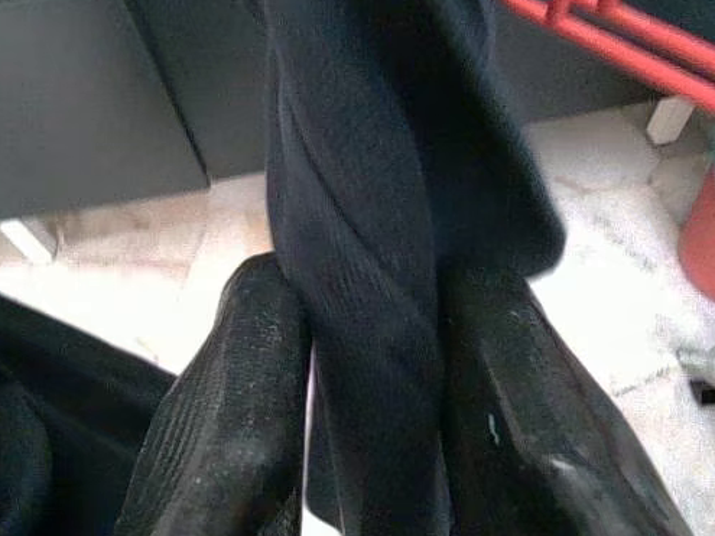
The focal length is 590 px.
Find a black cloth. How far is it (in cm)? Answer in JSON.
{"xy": [400, 171], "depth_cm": 7.2}
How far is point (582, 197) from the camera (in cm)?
93.6
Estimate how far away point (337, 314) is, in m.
0.073
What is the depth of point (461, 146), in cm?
8.1
